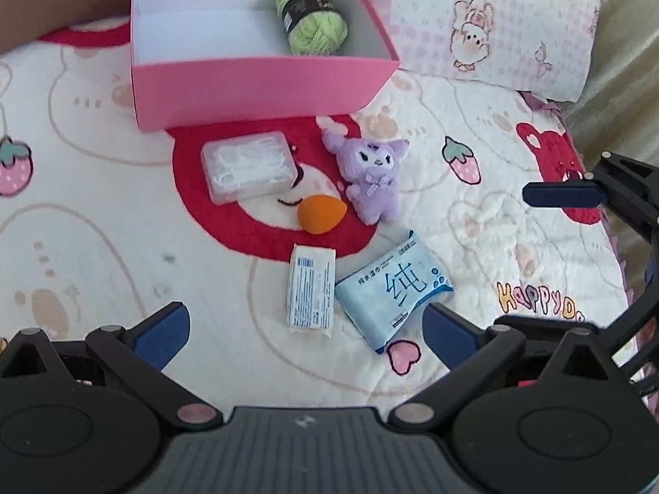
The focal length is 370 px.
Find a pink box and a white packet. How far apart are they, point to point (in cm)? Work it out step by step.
Pink box: pixel (179, 6), depth ≈ 43.2 cm
White packet: pixel (312, 270), depth ≈ 35.0 cm
Difference in the image plane ≈ 38.7 cm
Depth difference = 43.2 - 35.0 = 8.2 cm
Total distance = √(difference in the image plane² + depth difference²) = √(38.7² + 8.2²) = 39.6 cm
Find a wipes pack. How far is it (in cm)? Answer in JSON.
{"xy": [380, 295], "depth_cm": 36.5}
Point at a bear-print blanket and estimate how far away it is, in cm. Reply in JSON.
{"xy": [99, 225], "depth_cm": 32.2}
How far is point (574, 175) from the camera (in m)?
0.58
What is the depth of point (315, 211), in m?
0.37
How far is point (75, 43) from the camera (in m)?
0.38
